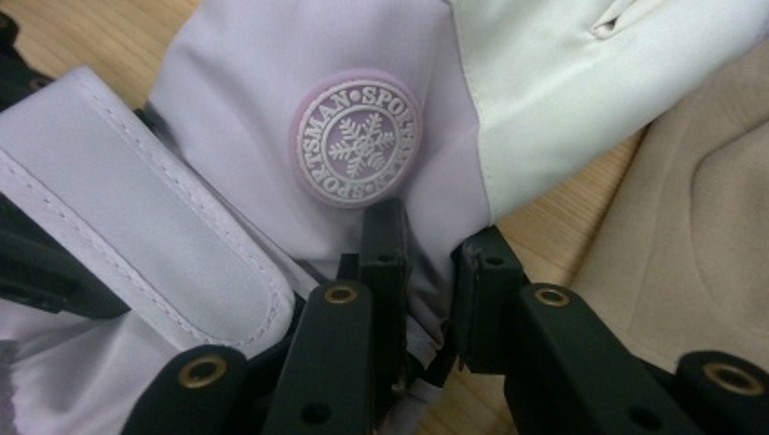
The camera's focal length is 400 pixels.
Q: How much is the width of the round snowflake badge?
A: 1.1 inches
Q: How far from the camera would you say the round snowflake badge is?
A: 3.2 inches
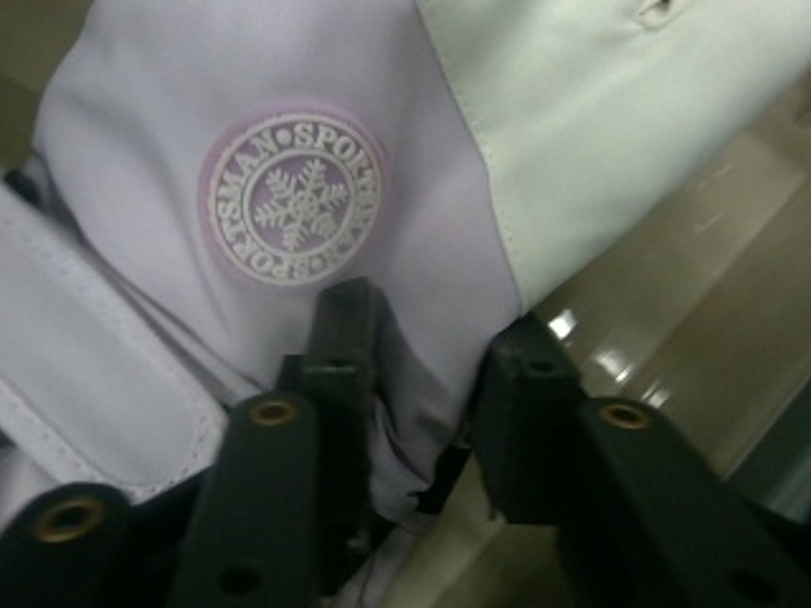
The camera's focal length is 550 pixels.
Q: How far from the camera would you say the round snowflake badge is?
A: 3.2 inches
